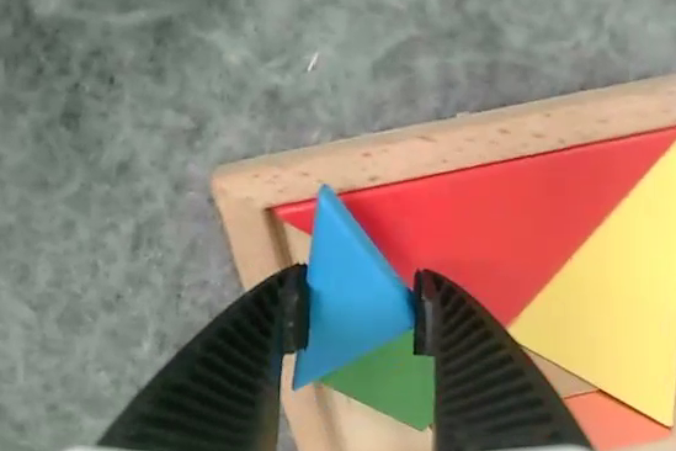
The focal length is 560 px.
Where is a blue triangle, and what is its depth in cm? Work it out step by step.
Location: (361, 302)
Edges: (309, 287), (410, 300)
Apparent span = sqrt((410 - 309)**2 + (300 - 287)**2) = 102 px
True span ~ 2.3 cm
Depth = focal length * true span / apparent span = 560 * 2.3 / 102 = 12.6 cm
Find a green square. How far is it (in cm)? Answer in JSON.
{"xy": [390, 380], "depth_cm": 16.1}
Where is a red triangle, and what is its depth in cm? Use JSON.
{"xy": [500, 226], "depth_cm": 15.3}
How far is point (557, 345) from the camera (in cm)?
17.2
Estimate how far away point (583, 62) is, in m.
0.158
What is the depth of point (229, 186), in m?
0.136
